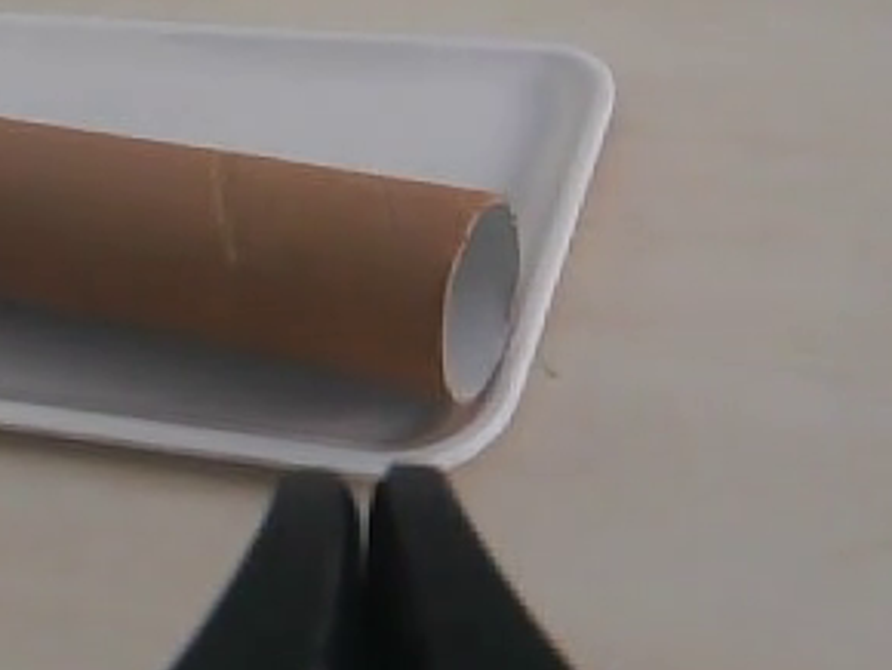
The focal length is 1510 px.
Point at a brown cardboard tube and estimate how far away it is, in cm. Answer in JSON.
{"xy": [361, 275], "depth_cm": 35.6}
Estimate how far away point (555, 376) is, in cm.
39.5
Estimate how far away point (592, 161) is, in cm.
45.7
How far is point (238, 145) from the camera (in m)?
0.499
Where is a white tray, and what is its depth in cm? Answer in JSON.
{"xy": [496, 115], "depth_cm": 49.5}
